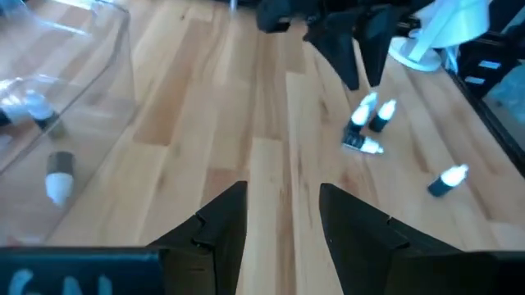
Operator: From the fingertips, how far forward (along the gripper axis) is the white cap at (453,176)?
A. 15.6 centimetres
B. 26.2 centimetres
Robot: A
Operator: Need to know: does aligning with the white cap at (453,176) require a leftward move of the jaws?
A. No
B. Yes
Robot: A
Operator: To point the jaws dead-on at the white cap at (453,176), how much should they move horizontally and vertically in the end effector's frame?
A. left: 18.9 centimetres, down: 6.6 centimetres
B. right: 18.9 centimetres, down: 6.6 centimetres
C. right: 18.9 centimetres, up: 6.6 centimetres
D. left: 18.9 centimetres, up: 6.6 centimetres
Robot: B
